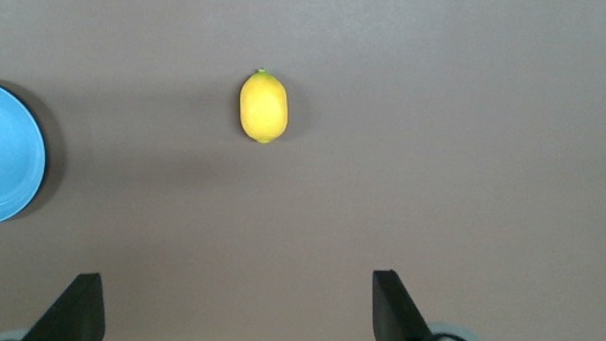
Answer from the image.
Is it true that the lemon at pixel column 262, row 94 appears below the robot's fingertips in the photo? No.
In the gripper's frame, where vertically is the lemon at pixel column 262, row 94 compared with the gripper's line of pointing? 3.4 cm up.
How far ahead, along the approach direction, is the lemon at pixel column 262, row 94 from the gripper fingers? About 39.7 cm.
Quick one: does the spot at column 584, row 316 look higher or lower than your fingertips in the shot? Lower.
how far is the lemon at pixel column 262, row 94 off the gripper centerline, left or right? 0.6 cm right.
